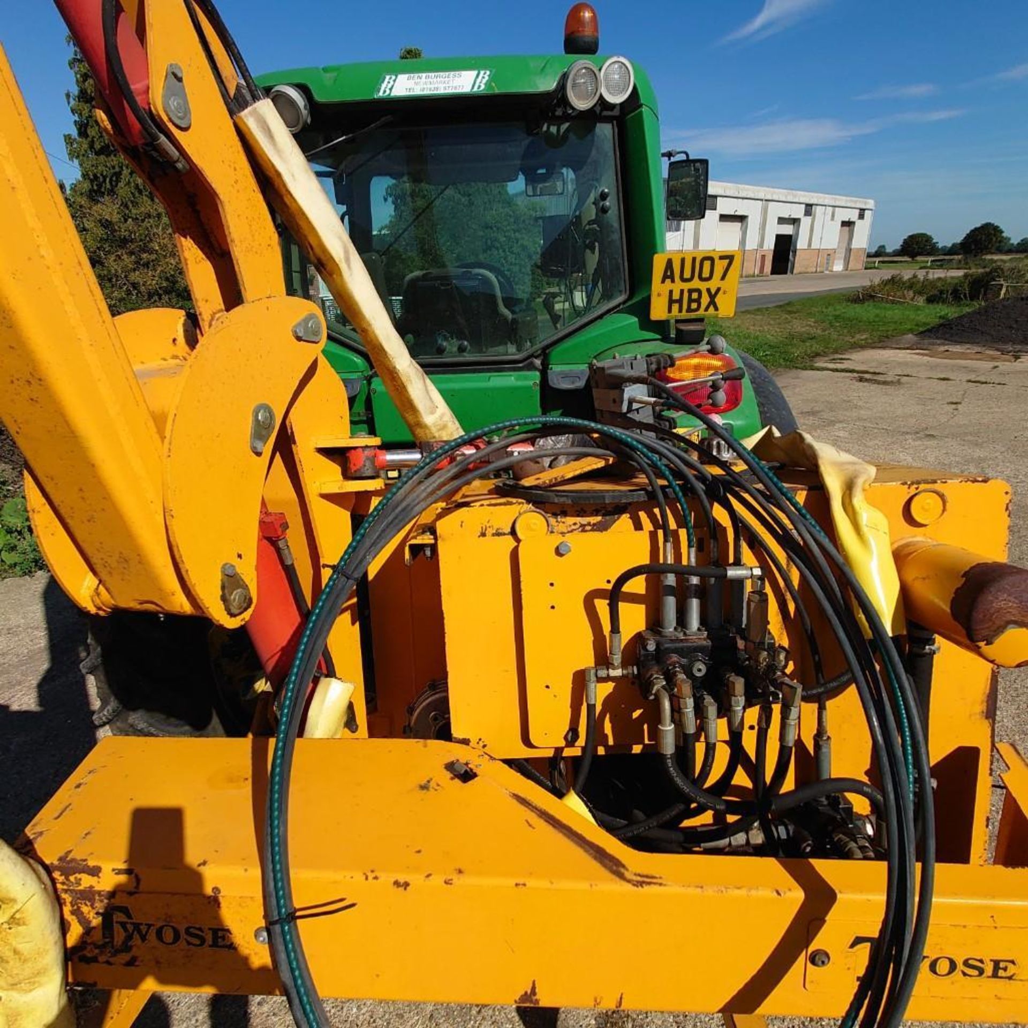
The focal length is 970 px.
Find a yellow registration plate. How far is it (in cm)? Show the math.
Location: (695, 284)
Edges: (650, 294), (741, 270)
Apparent span = √((741 − 650)² + (294 − 270)²) = 94 px
Real span ≈ 28.3 cm
Distance = focal length × real span / apparent span = 970 × 28.3 / 94 = 292.0 cm
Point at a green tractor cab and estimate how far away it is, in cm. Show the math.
Location: (494, 229)
Edges: (297, 69), (741, 435)
Apparent span = √((741 − 297)² + (435 − 69)²) = 575 px
Real span ≈ 184.8 cm
Distance = focal length × real span / apparent span = 970 × 184.8 / 575 = 311.7 cm
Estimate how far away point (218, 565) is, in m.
1.84
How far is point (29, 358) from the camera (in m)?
1.60
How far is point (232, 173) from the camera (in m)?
2.01
